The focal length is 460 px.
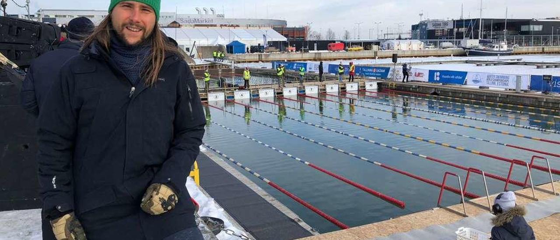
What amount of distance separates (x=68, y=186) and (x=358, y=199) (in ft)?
23.2

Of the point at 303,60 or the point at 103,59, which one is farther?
the point at 303,60

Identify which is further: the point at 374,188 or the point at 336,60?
the point at 336,60

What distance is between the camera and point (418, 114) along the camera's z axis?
57.3 feet

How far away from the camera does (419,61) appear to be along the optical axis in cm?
4625

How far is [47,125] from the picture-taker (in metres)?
1.66

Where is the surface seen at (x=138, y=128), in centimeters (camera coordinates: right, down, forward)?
(-52, 3, 166)

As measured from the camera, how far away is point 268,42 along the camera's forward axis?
7488 centimetres

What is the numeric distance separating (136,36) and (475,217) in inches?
202

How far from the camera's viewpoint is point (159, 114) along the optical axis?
1.72m

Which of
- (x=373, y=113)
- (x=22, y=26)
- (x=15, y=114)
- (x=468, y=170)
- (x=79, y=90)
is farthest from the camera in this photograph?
(x=373, y=113)

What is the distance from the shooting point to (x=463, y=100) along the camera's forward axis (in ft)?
69.6

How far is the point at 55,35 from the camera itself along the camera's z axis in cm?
506

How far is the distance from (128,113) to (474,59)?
50109mm

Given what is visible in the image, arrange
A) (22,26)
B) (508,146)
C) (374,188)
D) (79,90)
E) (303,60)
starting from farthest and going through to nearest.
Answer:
(303,60) → (508,146) → (374,188) → (22,26) → (79,90)

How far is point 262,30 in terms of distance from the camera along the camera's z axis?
7844 cm

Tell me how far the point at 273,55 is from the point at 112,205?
5181 cm

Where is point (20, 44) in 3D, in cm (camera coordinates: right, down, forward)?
(-264, -77, 464)

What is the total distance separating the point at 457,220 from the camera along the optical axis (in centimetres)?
561

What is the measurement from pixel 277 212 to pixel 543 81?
17.3 meters

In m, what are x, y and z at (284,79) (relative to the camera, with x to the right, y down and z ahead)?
(0.27, -2.61, 29.06)

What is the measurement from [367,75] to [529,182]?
2090cm

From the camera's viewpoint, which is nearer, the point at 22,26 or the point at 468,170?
the point at 22,26
